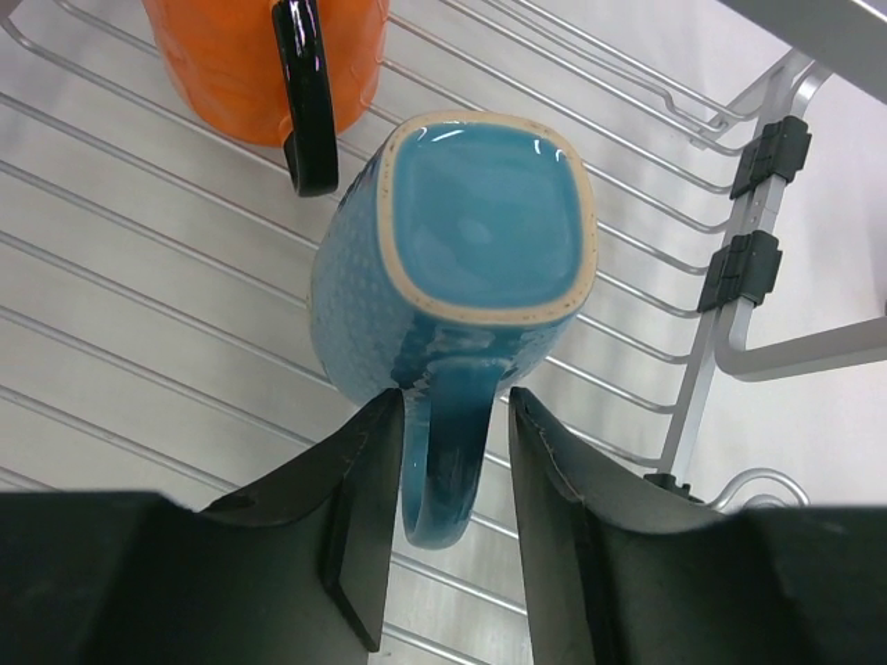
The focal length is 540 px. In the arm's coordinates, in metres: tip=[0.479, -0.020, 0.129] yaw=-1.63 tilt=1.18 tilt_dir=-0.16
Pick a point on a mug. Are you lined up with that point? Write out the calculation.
Mug: pixel (458, 256)
Going straight down, the gripper lands at: (454, 403)
Gap right in the picture ≈ -0.009 m
Gap up in the picture ≈ 0.021 m
Picture right, in the arm's axes = (cos(yaw), sin(yaw)) = (cos(-1.63), sin(-1.63)) = (-0.059, -0.998)
Picture up, in the arm's axes = (-sin(yaw), cos(yaw)) = (0.998, -0.059)
Move = gap right × picture right + gap up × picture up = -0.009 × (-0.059, -0.998) + 0.021 × (0.998, -0.059) = (0.021, 0.008) m
Target = tip + move = (0.479, -0.020) + (0.021, 0.008) = (0.500, -0.012) m
Length of the move = √(0.021² + 0.008²) = 0.022 m
Lined up (within 0.02 m)? 0.022 ≥ 0.02, so no
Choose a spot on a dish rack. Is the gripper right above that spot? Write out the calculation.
Dish rack: pixel (158, 238)
Going straight down, the gripper lands at: (454, 403)
Gap right in the picture ≈ -0.113 m
Gap up in the picture ≈ 0.083 m
Picture right, in the arm's axes = (cos(yaw), sin(yaw)) = (cos(-1.63), sin(-1.63)) = (-0.059, -0.998)
Picture up, in the arm's axes = (-sin(yaw), cos(yaw)) = (0.998, -0.059)
Move = gap right × picture right + gap up × picture up = -0.113 × (-0.059, -0.998) + 0.083 × (0.998, -0.059) = (0.090, 0.108) m
Target = tip + move = (0.479, -0.020) + (0.090, 0.108) = (0.569, 0.088) m
Length of the move = √(0.090² + 0.108²) = 0.141 m
Lined up (within 0.02 m)? 0.141 ≥ 0.02, so no
